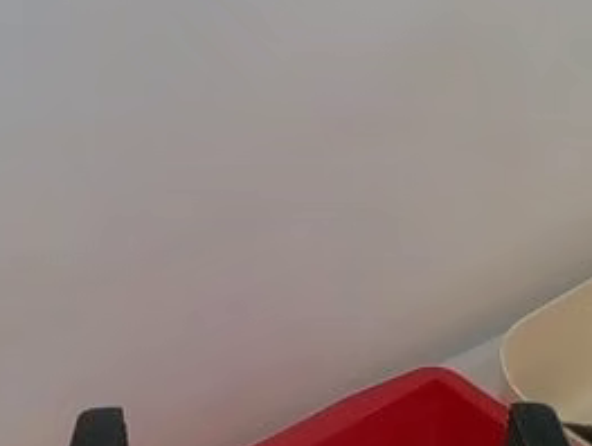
Distance of the point at (462, 170) from the lens? Roughly is fine. 50 centimeters
How far back from the lens is the point at (401, 57)? Roughly is fine. 44 centimeters
I'm wondering how far the point at (401, 57) is from the point at (138, 122). Roughly is fine. 14 centimeters
how far away is the point at (138, 122) from the camera in this shot
Roughly is fine. 37 centimeters
In terms of depth, which comes first from the camera: the point at (424, 402) or the point at (581, 82)? the point at (424, 402)
Does the point at (142, 408) lie beyond 60 centimeters of the camera? nope
